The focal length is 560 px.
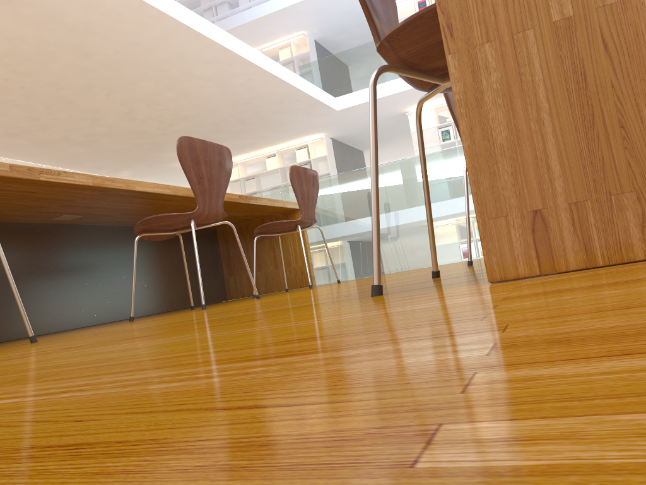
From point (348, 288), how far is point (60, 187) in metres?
1.28

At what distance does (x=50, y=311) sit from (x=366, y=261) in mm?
2043

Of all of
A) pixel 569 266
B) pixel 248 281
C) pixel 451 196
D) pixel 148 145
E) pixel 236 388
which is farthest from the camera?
pixel 148 145

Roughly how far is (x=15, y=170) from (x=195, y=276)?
207cm

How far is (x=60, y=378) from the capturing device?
0.38 m

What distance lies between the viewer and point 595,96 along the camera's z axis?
586 millimetres

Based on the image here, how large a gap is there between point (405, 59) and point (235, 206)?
8.38 ft

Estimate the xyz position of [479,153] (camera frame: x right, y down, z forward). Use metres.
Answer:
(0.18, -0.10, 0.63)

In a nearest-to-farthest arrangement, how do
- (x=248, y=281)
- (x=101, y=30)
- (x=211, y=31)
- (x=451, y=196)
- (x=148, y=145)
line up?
(x=451, y=196) → (x=248, y=281) → (x=101, y=30) → (x=211, y=31) → (x=148, y=145)

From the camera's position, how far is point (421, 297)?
0.60 meters

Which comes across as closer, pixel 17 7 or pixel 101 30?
pixel 17 7

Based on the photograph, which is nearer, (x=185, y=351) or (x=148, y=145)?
(x=185, y=351)

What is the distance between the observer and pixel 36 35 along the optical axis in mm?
5876

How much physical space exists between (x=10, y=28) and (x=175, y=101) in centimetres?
262

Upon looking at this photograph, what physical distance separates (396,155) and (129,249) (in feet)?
36.4

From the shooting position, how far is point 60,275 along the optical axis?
2897 mm

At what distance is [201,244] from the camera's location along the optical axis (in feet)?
13.3

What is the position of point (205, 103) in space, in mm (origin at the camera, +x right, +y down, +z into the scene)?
(-1732, -2049, 8279)

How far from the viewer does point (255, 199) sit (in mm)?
3420

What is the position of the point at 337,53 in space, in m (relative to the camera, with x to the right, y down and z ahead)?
(0.25, -3.16, 9.38)

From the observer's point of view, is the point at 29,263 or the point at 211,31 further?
the point at 211,31

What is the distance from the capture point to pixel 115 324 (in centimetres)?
227

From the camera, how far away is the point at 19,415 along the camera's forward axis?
246 mm
